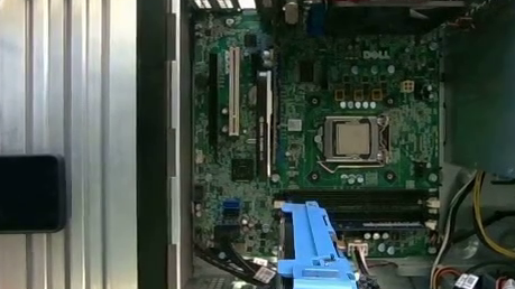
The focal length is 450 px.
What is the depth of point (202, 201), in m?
0.437
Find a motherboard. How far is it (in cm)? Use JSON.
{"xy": [325, 120], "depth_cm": 43.7}
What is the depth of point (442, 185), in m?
0.451
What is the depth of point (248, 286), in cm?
41.3
